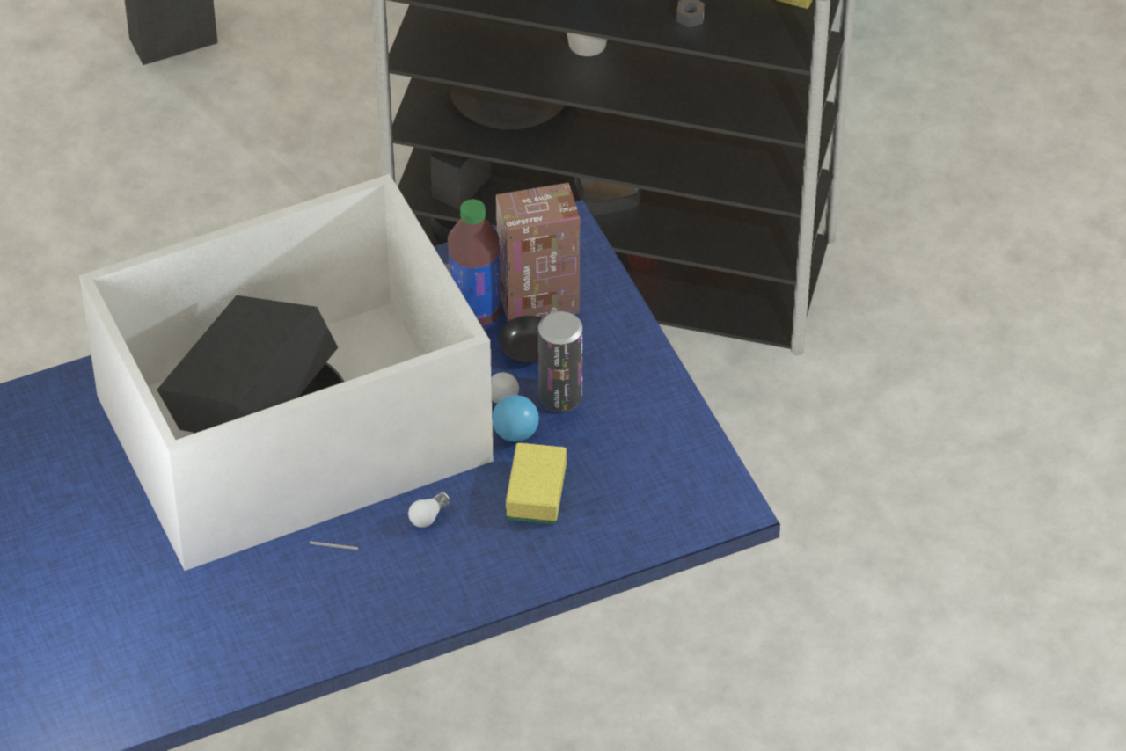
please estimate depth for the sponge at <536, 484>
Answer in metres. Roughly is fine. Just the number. 4.3
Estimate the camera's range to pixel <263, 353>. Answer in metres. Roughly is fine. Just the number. 4.2
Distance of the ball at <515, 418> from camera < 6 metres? Yes
